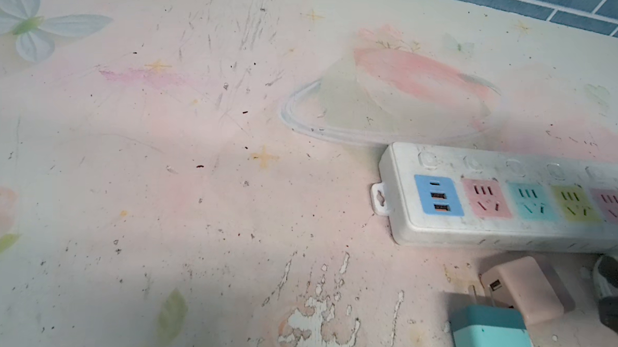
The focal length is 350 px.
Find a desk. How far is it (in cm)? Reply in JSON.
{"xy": [90, 160], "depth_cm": 26.4}
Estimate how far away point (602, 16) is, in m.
0.575
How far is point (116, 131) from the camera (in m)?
0.282
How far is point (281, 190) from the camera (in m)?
0.281
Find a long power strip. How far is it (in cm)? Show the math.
Pixel: (493, 165)
Endpoints: (546, 251), (552, 157)
Size in pixels = sqrt((552 - 546)**2 + (251 - 157)**2) = 94 px
Actual size ~ 8.7 cm
Depth = focal length * actual size / size in pixels = 350 * 8.7 / 94 = 32.4 cm
